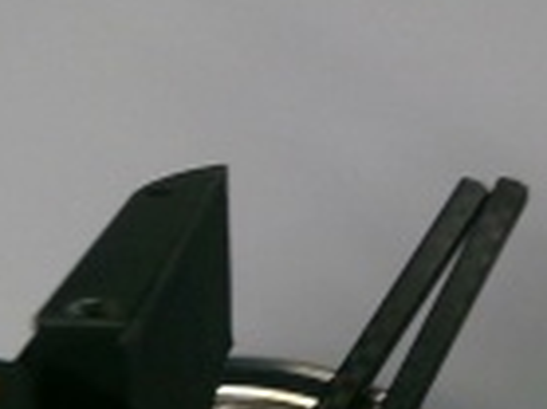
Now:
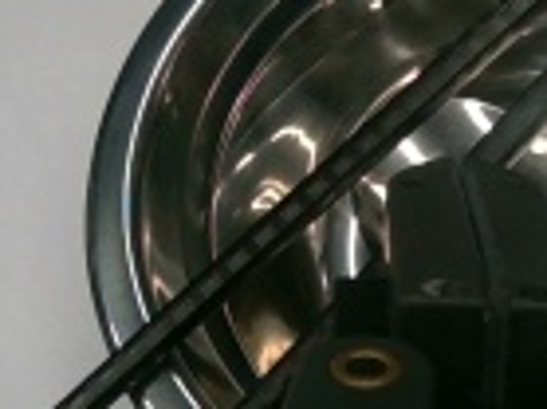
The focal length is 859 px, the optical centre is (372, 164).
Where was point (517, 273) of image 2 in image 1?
on the gripper
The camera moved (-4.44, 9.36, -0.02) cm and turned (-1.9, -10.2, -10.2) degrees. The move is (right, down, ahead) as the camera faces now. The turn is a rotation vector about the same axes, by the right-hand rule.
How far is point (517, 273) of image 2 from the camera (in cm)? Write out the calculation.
In image 1: it moves with the camera, so can't triangulate
Depth ≈ 7.9 cm
